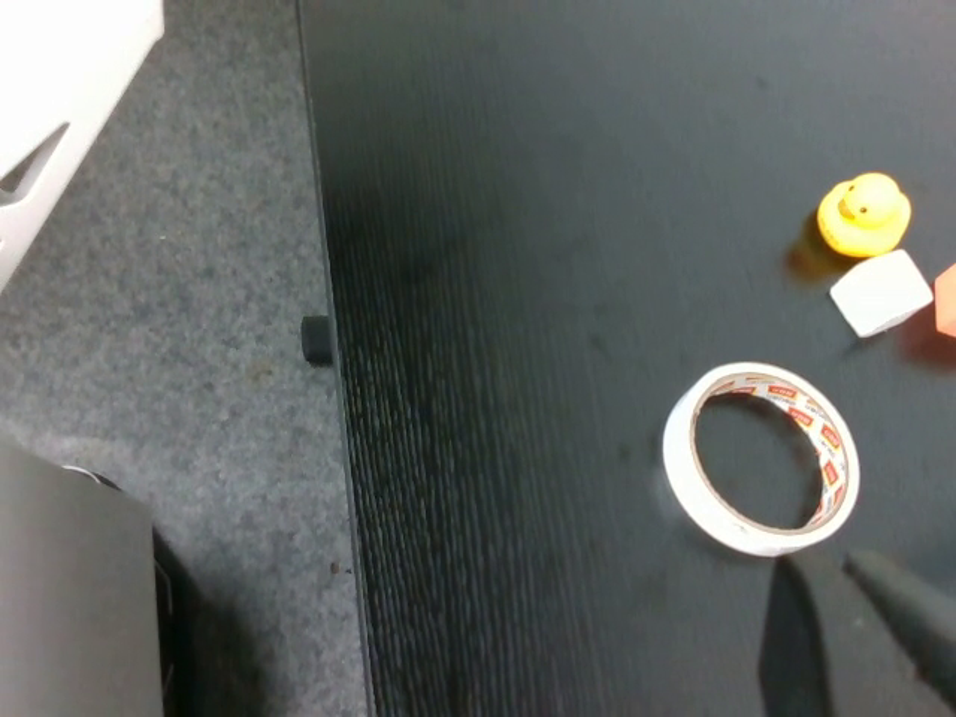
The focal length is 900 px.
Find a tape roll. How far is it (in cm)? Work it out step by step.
Location: (761, 459)
Opposite edges: (690, 389), (832, 532)
Apparent size = √((832 - 690)² + (532 - 389)²) = 202 px
True size ≈ 9.1 cm
Depth = focal length · true size / apparent size = 900 · 9.1 / 202 = 40.5 cm
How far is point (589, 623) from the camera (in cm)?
39.3
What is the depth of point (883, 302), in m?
0.480
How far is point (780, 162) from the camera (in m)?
0.513
